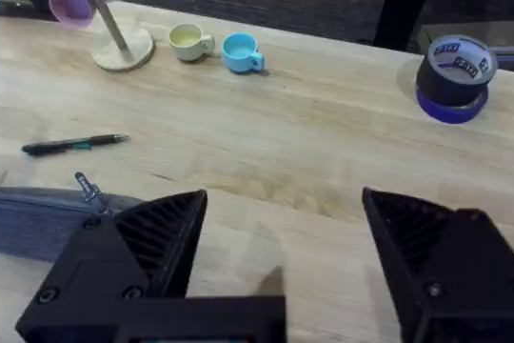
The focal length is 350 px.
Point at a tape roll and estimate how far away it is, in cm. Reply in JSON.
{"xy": [459, 67], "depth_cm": 52.7}
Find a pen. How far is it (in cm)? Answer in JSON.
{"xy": [46, 148], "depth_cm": 49.0}
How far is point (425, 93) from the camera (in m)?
0.51
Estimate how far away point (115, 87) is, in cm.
55.0
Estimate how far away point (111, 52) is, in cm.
57.4
